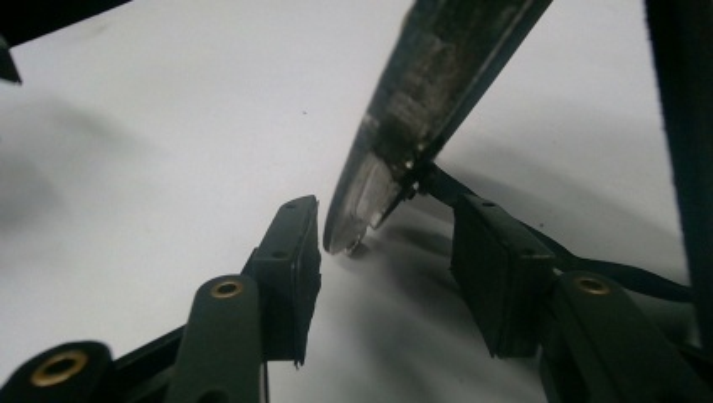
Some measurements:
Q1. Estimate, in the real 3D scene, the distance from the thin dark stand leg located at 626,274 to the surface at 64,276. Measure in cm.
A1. 21.7 cm

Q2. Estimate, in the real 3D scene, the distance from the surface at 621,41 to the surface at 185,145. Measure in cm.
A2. 27.1 cm

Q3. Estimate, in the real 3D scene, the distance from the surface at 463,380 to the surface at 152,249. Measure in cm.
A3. 13.7 cm

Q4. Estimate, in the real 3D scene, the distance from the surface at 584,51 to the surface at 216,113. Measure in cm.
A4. 22.9 cm

